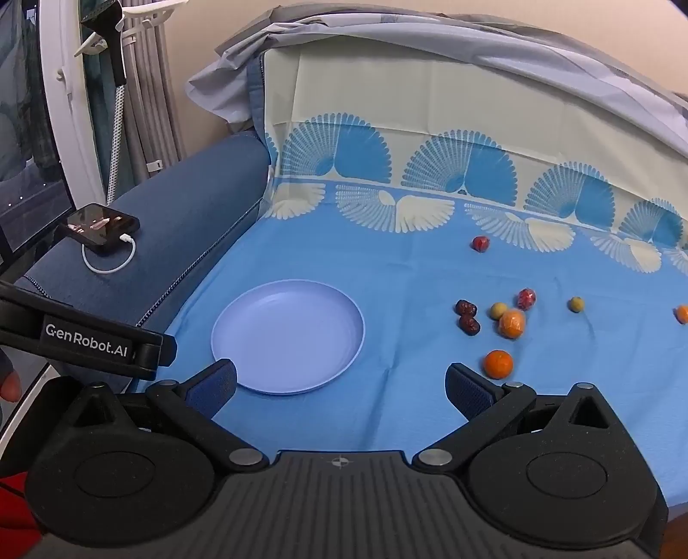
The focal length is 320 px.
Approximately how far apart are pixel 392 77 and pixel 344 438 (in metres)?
0.691

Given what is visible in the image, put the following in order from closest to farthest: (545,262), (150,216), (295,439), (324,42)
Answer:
(295,439)
(150,216)
(545,262)
(324,42)

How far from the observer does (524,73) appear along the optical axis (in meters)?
0.501

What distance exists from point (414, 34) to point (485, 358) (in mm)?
642

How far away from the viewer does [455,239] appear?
592mm

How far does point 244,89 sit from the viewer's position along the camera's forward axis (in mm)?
683

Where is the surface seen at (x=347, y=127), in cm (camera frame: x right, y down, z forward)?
(1.2, -36.4, 66.6)

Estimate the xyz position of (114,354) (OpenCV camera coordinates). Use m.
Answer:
(-0.099, 0.029, 0.112)

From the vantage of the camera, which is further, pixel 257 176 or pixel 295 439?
pixel 257 176

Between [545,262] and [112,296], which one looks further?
[545,262]

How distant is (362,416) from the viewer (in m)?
0.326

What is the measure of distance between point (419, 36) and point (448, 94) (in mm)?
148

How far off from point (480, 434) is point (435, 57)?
0.741 metres

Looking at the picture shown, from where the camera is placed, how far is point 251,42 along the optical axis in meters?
0.591

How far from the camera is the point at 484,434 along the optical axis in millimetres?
64

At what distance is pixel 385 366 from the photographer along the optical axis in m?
0.379

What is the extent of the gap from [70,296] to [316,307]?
33.5 cm

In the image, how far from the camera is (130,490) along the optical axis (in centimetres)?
4.0

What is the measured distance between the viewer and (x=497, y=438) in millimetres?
64

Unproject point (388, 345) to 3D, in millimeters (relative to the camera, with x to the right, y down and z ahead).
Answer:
(59, 73, 405)

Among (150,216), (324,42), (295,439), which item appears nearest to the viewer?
(295,439)

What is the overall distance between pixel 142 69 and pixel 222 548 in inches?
46.01

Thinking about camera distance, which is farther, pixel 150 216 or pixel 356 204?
pixel 356 204
